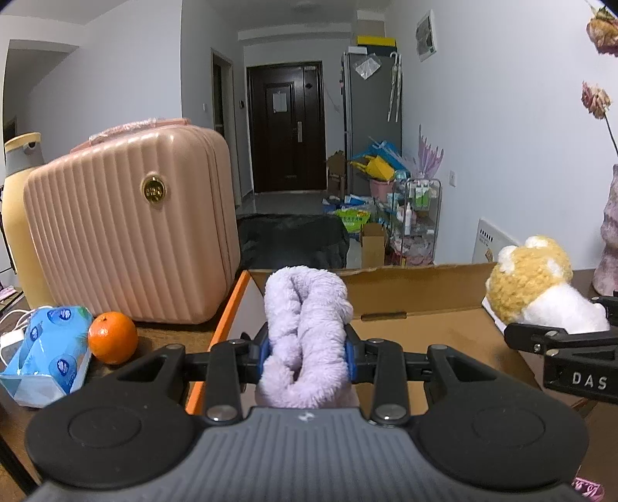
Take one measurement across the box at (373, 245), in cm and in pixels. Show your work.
Real span ≈ 16.8 cm
Opposite edges: (361, 245), (385, 245)
Span in the image = 385 - 361 = 24 px
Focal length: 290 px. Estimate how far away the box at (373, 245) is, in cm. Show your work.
Depth = focal length · real span / span in the image = 290 · 16.8 / 24 = 203.0 cm
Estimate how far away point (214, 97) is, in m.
2.950
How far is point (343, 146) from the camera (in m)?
4.238
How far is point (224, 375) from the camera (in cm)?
7.9
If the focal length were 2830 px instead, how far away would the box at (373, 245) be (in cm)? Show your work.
Depth = focal length · real span / span in the image = 2830 · 16.8 / 24 = 1981.0 cm
